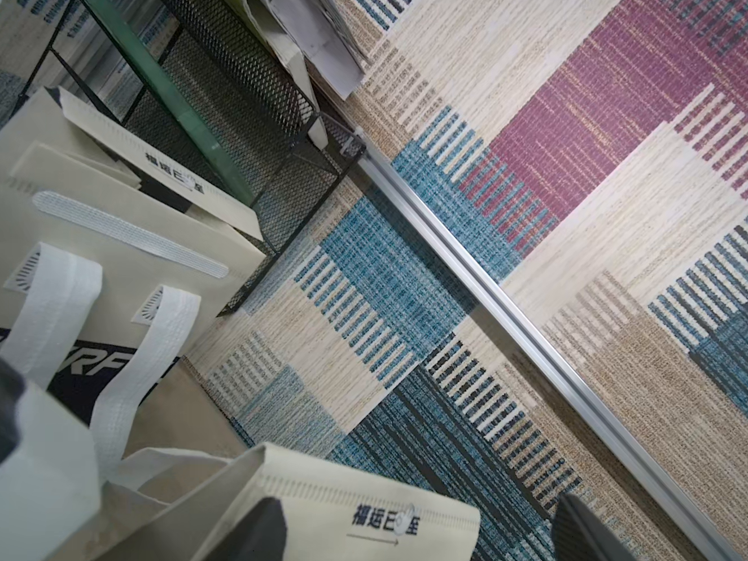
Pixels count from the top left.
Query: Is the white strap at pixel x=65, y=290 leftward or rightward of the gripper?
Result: left
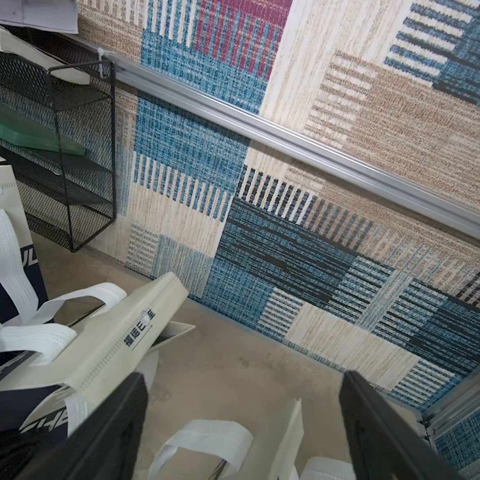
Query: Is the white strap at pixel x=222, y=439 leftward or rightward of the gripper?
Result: left
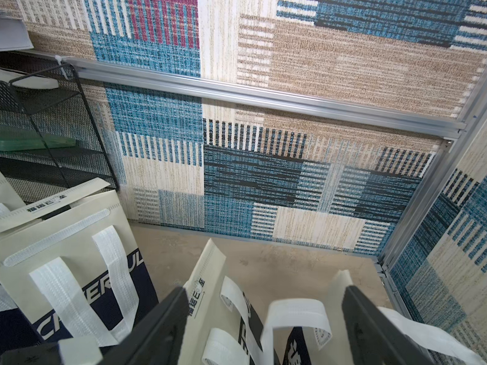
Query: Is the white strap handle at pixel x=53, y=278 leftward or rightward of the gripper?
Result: left
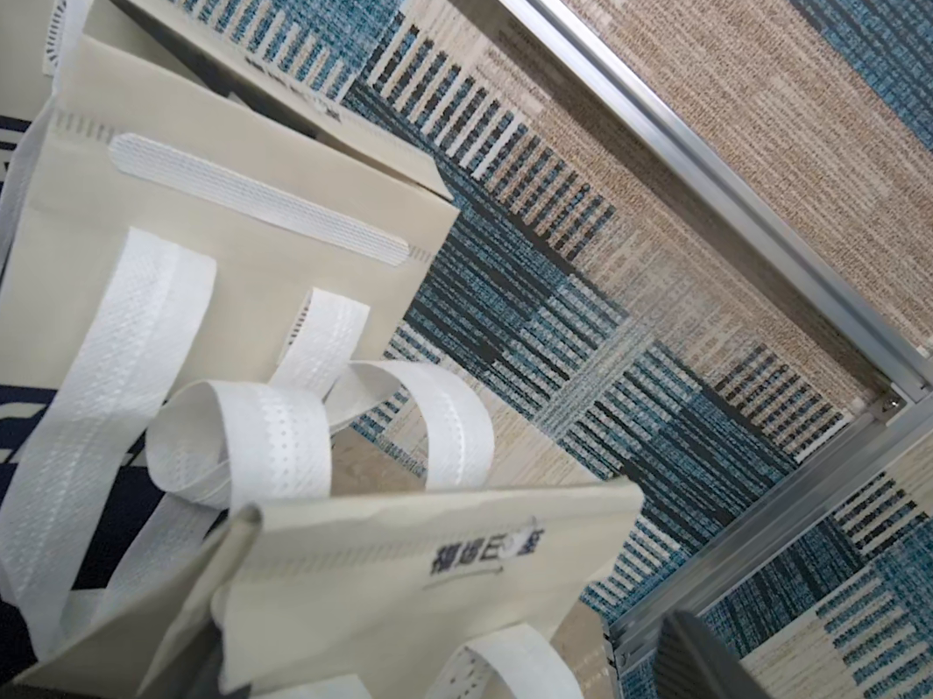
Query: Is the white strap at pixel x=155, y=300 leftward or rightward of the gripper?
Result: left
